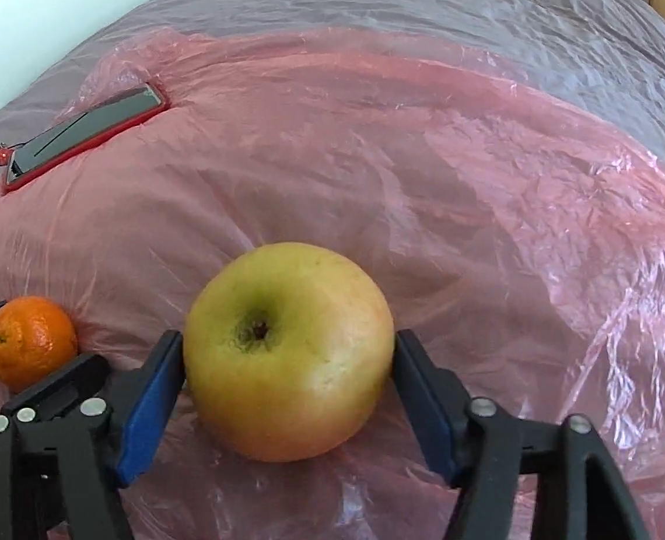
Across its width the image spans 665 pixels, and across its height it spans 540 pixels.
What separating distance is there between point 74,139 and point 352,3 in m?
0.380

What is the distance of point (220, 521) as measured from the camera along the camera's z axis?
95 millimetres

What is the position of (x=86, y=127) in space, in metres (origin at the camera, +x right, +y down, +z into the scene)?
(-0.207, -0.120, 0.236)

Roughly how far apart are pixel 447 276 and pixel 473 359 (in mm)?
33

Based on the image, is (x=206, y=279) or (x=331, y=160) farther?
(x=331, y=160)

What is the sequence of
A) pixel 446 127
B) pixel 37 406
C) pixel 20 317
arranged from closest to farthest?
1. pixel 37 406
2. pixel 20 317
3. pixel 446 127

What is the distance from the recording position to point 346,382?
9.0cm

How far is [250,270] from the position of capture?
0.099 m

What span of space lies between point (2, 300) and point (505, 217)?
24.9cm

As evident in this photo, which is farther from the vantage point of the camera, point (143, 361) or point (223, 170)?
point (223, 170)

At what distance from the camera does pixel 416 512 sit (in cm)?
9.9

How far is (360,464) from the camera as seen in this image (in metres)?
0.110

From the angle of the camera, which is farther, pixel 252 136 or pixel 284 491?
pixel 252 136

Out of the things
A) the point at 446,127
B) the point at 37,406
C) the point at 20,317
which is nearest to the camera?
the point at 37,406

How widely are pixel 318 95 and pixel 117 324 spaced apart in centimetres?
17.3

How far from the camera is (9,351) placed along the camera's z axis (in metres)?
0.095

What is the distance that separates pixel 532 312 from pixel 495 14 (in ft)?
1.823

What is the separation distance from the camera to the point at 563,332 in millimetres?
116

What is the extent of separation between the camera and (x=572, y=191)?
0.161 m

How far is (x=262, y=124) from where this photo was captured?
0.190m

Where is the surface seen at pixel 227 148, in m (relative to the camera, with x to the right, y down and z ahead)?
(-0.056, -0.065, 0.180)

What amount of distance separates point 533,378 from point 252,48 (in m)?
0.308

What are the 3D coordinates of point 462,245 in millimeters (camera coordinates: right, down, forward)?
(53, -9, 139)
